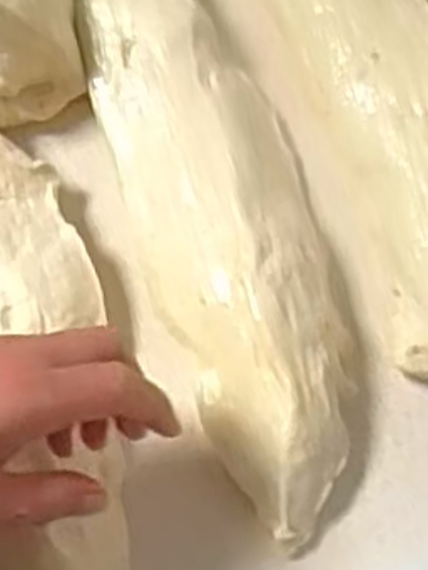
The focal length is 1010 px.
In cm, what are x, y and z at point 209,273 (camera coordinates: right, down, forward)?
(-0.2, -0.6, 49.8)

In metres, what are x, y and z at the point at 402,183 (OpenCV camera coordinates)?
(0.100, -0.054, 0.531)

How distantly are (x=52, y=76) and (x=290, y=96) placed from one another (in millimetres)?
140

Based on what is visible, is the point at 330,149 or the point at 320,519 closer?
the point at 320,519

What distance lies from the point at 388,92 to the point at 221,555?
0.842ft

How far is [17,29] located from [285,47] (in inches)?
6.50

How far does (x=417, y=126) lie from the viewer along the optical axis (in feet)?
1.76

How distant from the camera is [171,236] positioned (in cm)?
52.2

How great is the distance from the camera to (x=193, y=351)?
518 millimetres

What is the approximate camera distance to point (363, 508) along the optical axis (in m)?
0.50

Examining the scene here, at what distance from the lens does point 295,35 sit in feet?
1.91

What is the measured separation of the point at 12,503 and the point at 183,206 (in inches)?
7.59

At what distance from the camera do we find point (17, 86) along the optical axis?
0.55 m

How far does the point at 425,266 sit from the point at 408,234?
0.066ft

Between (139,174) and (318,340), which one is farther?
(139,174)

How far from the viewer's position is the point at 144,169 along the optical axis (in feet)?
1.78

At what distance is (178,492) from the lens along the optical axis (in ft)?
1.65

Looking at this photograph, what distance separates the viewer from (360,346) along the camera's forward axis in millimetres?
520

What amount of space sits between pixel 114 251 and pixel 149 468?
0.401ft

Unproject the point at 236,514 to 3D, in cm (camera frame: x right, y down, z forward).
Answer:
(1.1, 11.1, 50.0)
